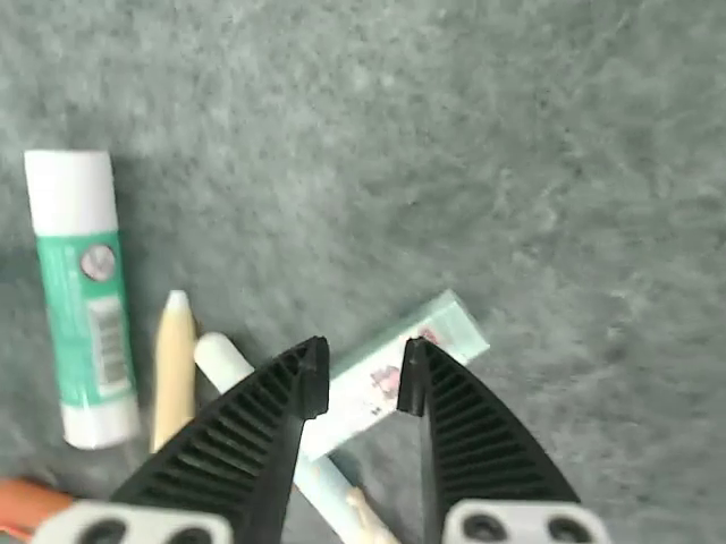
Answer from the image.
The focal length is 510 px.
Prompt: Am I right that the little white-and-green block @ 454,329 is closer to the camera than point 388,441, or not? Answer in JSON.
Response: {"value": true}

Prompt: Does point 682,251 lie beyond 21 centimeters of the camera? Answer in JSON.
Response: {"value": false}

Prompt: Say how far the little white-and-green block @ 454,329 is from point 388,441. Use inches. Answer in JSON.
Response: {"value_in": 1.8}

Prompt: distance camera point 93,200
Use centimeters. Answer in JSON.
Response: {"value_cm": 13.1}

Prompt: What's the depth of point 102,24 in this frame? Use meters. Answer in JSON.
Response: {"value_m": 0.135}

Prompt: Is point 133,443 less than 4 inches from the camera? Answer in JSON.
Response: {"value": false}

